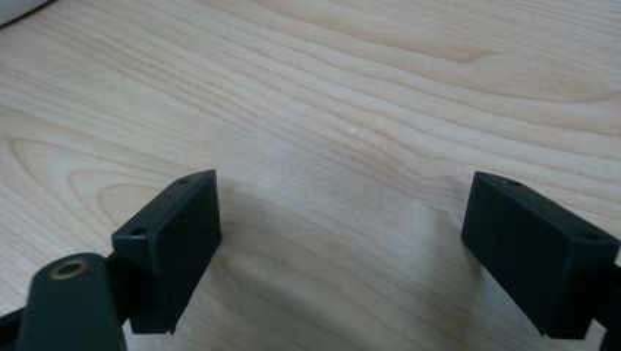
Q1. From the camera's point of view, which is nearer: the spot at pixel (x=238, y=38) or the spot at pixel (x=125, y=161)?
A1. spot at pixel (x=125, y=161)

Q2. Give me the range from the camera to the spot at pixel (x=186, y=37). Answer in cm.
A2. 15.2

Q3. Compare the spot at pixel (x=526, y=220) with the spot at pixel (x=259, y=214): which one is closer to the camera?
A3. spot at pixel (x=526, y=220)

Q4. What's the length of the vector from the spot at pixel (x=238, y=38) to the spot at pixel (x=259, y=214) (cm)?
A4. 8.9

Q5. Would you say the spot at pixel (x=535, y=81) sits under 20 cm away from the camera?
A5. yes

Q6. For this image, determine the depth of the spot at pixel (x=576, y=168). Answer in cm.
A6. 12.1

